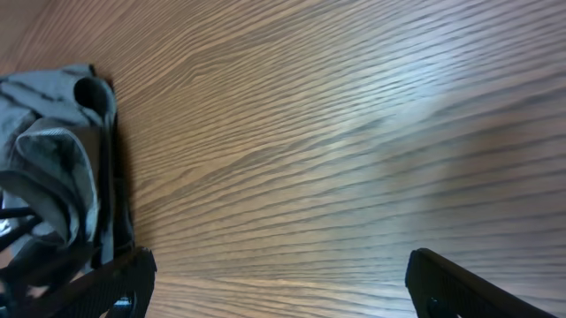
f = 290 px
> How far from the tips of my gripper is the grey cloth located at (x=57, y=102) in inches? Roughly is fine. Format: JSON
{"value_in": 15}
